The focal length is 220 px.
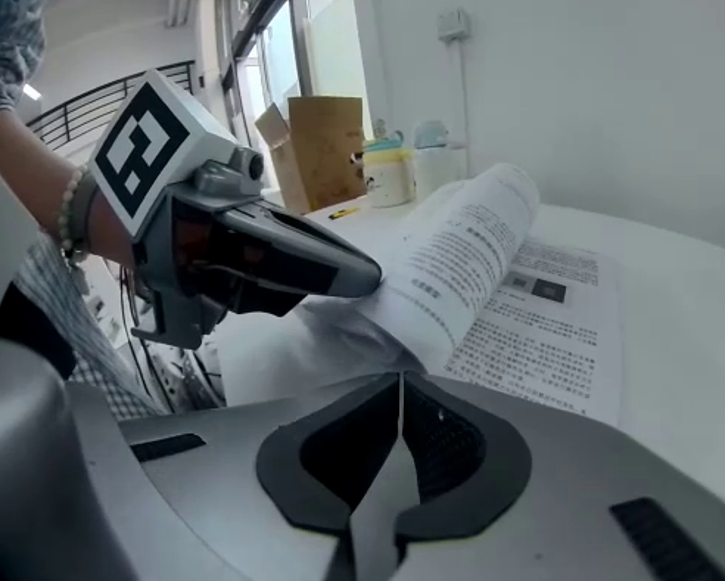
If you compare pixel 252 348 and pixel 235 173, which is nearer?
pixel 235 173

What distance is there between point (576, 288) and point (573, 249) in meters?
0.093

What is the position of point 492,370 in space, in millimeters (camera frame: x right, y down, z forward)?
(78, 52, 121)

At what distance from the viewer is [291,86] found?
143.4 centimetres

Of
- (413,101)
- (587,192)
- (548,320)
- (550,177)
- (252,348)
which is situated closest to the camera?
(548,320)

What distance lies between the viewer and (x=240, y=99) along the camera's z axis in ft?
7.264

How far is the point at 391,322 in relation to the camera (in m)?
0.132

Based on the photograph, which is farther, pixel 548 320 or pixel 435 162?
pixel 435 162

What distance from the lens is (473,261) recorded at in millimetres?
144

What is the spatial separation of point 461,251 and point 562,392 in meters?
0.111

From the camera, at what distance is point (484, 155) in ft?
1.643

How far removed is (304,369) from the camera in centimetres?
16.9

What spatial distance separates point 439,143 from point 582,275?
336 mm

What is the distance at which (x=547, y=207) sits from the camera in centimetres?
35.1

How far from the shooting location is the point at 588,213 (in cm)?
29.2

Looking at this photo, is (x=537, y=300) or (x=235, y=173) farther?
(x=537, y=300)

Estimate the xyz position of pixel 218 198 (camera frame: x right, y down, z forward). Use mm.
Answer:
(-76, -46, 103)

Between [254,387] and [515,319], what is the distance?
20.5 cm

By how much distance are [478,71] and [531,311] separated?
66.1 centimetres

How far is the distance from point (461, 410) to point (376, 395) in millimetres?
36

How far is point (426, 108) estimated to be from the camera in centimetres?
54.6

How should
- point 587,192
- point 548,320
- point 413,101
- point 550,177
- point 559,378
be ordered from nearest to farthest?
1. point 559,378
2. point 548,320
3. point 587,192
4. point 550,177
5. point 413,101

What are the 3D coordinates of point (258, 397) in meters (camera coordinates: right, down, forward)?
(-0.076, 0.078, 0.153)
